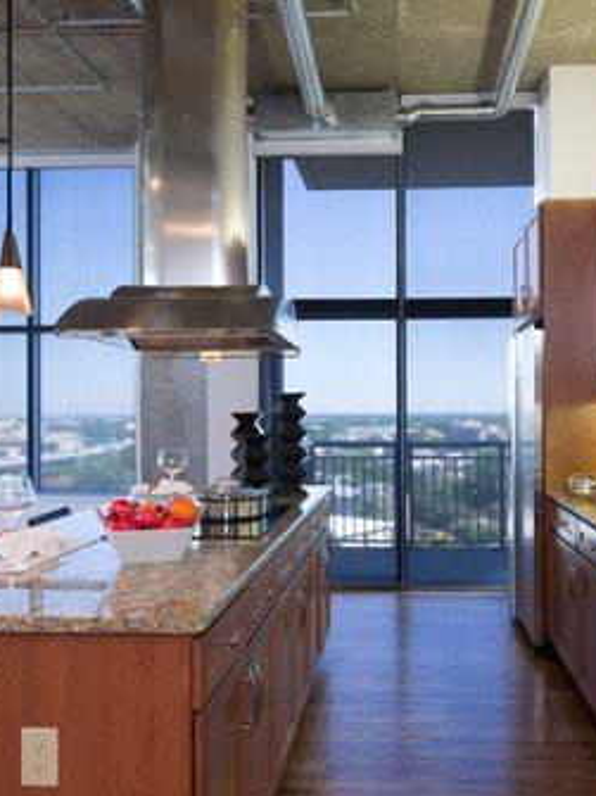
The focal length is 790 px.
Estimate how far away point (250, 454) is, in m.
3.854
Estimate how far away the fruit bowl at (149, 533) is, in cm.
228.7
